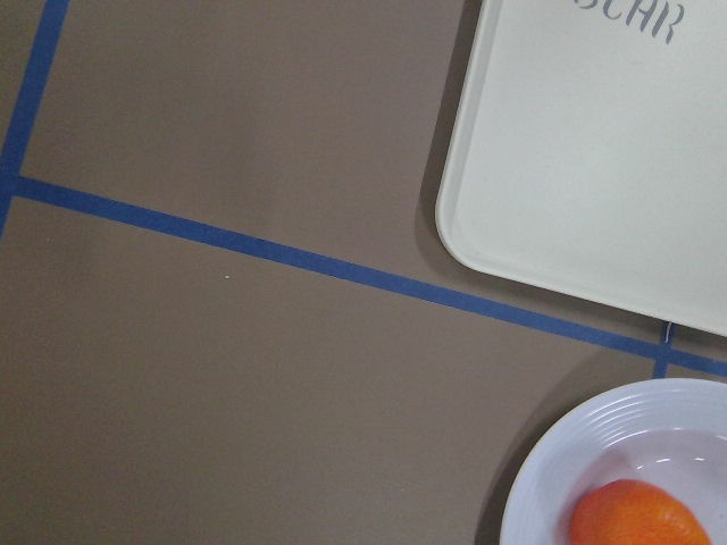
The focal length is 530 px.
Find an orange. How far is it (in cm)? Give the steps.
Position in the image: (627, 511)
Opposite edges: (574, 512), (690, 512)
Span in pixels = 690 - 574 = 116 px
Actual span ≈ 6.9 cm
Depth = focal length * actual span / span in pixels = 530 * 6.9 / 116 = 31.5 cm
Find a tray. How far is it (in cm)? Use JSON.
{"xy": [584, 187], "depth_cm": 33.1}
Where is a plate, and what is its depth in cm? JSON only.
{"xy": [657, 432], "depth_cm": 32.5}
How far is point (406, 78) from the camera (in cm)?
30.3
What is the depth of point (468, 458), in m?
0.316
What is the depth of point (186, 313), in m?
0.275
